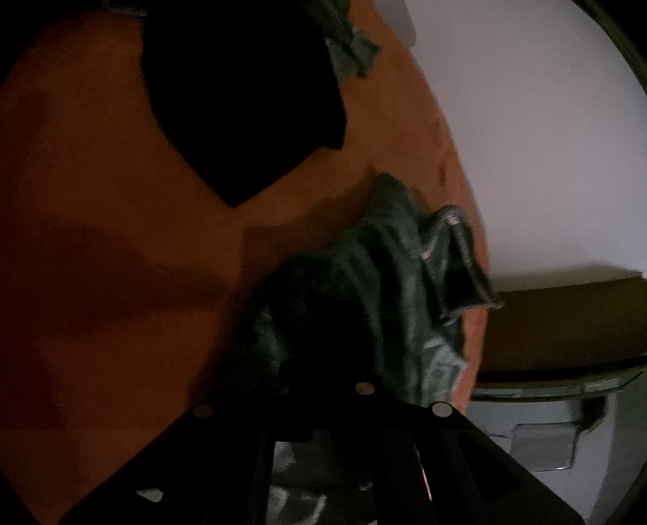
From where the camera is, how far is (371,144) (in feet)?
0.953

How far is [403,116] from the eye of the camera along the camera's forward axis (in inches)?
15.30

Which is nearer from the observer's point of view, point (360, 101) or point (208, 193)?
point (208, 193)

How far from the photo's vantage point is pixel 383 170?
30.5 cm

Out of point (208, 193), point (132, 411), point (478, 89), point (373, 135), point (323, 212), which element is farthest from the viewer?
point (478, 89)

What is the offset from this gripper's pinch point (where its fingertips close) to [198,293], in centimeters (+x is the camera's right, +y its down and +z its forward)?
(-7.3, -2.2, 0.3)

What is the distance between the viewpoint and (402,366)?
21.3 cm

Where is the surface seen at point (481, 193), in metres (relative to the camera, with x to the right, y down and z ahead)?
(0.668, -0.331, 0.874)

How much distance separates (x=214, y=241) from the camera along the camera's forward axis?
5.67 inches

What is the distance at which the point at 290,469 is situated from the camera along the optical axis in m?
0.140

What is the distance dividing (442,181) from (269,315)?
54.2 centimetres

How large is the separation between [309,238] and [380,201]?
0.307 feet

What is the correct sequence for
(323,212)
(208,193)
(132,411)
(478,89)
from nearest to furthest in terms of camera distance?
(132,411), (208,193), (323,212), (478,89)

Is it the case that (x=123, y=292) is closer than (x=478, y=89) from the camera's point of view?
Yes

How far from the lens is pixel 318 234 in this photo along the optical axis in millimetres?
210

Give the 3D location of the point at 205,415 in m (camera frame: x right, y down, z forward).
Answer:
(-0.042, 0.051, 0.070)

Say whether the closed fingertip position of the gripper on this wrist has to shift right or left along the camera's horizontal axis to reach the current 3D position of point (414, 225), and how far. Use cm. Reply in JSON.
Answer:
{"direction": "right", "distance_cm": 10.2}

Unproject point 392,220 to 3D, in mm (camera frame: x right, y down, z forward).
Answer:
(66, -48, 229)

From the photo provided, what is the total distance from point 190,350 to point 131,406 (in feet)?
0.173

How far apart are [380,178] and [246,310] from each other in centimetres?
20.9

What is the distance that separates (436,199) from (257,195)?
415mm

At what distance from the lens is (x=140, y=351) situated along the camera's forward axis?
0.341ft

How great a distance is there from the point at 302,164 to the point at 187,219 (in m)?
0.114

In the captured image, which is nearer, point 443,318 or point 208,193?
point 208,193

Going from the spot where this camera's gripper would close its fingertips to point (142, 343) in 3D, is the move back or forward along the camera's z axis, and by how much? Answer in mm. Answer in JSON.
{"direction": "back", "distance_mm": 25}

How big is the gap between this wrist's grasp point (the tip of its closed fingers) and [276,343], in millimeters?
32

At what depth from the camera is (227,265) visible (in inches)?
5.88
